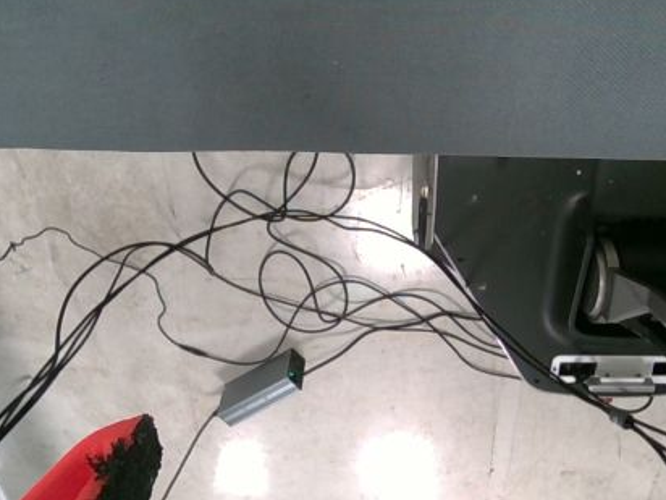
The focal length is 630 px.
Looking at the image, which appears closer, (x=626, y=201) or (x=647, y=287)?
(x=647, y=287)

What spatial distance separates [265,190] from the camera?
1.22m

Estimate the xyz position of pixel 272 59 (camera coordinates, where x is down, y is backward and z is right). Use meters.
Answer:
(-0.060, -0.206, -0.019)

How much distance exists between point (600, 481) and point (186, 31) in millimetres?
1739

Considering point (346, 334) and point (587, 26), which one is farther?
point (346, 334)

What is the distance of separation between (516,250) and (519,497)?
3.447 feet

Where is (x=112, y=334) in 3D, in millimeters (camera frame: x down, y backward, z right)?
(191, -1432, -496)

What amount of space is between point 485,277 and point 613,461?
37.97 inches

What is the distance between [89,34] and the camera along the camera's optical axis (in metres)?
0.21

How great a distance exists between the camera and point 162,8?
0.657 ft

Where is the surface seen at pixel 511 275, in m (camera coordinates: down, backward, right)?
(0.039, -0.918, 0.264)

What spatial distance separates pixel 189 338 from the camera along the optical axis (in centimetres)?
142.3

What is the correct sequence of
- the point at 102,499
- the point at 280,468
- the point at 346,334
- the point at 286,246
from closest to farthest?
the point at 102,499, the point at 286,246, the point at 346,334, the point at 280,468

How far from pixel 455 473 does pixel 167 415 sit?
2.495 ft

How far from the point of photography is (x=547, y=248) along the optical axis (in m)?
0.90

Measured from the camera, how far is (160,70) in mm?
210

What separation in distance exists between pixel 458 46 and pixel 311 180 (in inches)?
39.76

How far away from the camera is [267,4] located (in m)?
0.20

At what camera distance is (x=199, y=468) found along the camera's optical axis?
166.3 centimetres

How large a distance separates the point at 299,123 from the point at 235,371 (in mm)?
1310

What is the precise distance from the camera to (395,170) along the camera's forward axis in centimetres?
118.0

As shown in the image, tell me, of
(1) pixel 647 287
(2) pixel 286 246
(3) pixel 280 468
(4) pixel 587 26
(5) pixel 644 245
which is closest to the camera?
(4) pixel 587 26
